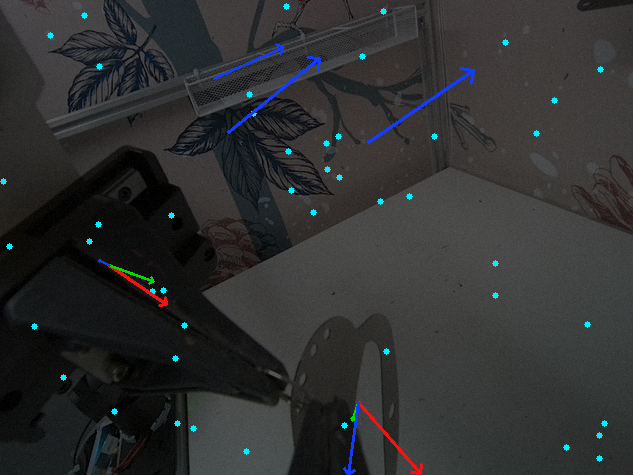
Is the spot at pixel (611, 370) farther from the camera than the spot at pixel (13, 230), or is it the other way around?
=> the spot at pixel (611, 370)
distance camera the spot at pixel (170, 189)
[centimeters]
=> It's about 15.4 centimetres away.
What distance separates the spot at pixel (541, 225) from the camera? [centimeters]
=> Roughly 57.1 centimetres from the viewpoint.
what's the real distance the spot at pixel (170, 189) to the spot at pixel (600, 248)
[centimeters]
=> Somewhere around 60.8 centimetres.
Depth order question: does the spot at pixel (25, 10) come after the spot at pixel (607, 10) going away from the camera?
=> yes
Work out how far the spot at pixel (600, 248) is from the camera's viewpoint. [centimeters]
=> I'd say 49.1 centimetres.
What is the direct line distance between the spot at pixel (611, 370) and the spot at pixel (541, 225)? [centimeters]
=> That's roughly 27.6 centimetres.
